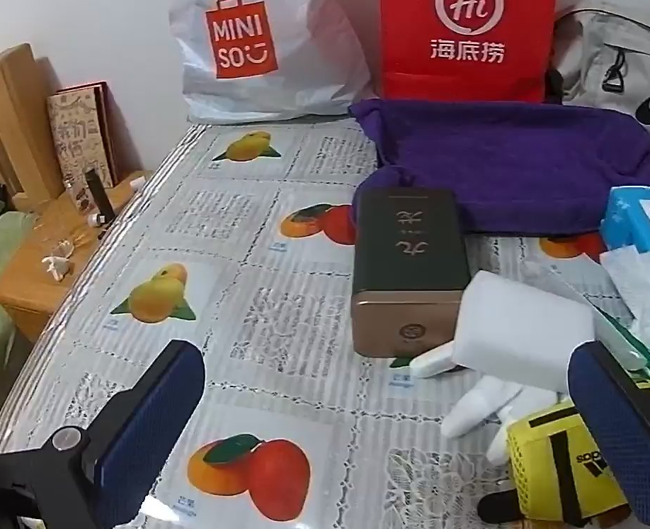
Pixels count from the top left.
Give me the depth of the spot at (494, 280). Answer in cm. Tell me briefly. It's about 23.4 cm away.
Please estimate how far the spot at (304, 305) lies from the spot at (564, 108). Answer in cm. Tell me briefly. About 42.3 cm, straight-line.
Looking at this photo, is the spot at (347, 402) or the spot at (61, 201) farther from where the picture was taken? Tell me briefly. The spot at (61, 201) is deeper.
What's farther from the viewpoint: the spot at (131, 15) or the spot at (564, 108)? Tell me briefly. The spot at (131, 15) is the farther one.
i need the depth for the spot at (304, 305)
Answer in cm. Tell me briefly. Maybe 35.0 cm.
I want to know how far the spot at (534, 223) is from the camera. Answer in cm. Tell me briefly. 35.8 cm from the camera.
